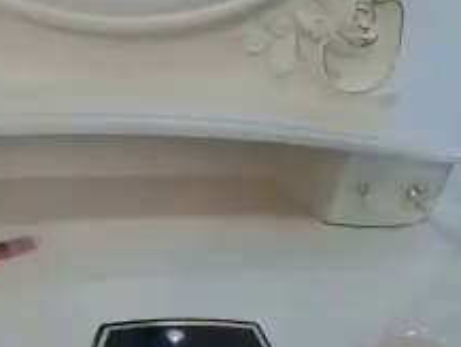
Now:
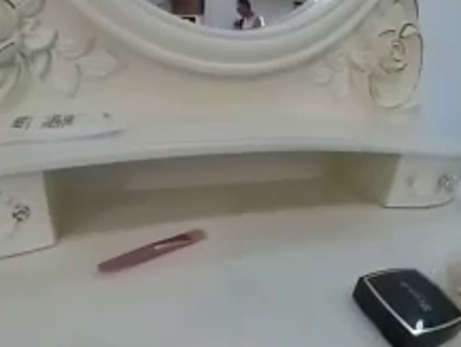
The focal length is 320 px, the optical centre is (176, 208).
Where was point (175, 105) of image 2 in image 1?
[42, 72]
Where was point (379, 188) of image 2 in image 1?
[318, 197]
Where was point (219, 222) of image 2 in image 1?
[70, 228]
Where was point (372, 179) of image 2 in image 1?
[311, 185]
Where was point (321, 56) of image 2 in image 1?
[254, 15]
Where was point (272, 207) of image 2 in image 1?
[160, 212]
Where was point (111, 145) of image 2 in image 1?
out of view
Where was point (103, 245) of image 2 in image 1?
out of view
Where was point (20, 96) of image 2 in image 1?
out of view
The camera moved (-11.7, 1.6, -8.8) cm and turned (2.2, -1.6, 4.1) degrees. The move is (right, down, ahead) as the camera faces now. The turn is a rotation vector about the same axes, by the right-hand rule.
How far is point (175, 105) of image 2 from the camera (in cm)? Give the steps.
In image 1: (42, 72)
Lens distortion: too large to triangulate
Depth by eye ≈ 35.4 cm
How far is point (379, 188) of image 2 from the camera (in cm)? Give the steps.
In image 1: (318, 197)
Lens distortion: too large to triangulate
Depth by eye ≈ 37.4 cm
